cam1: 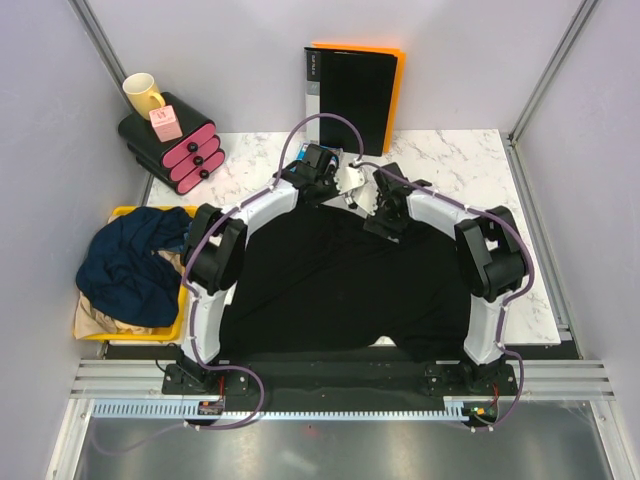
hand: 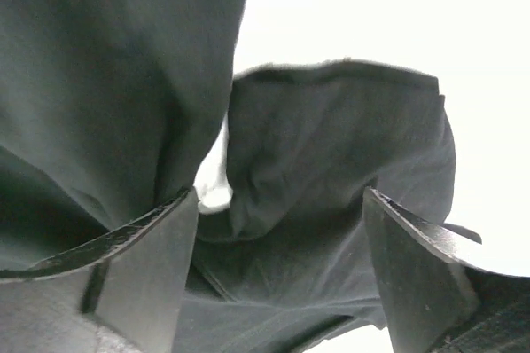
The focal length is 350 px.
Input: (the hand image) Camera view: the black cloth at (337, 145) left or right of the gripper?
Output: Right.
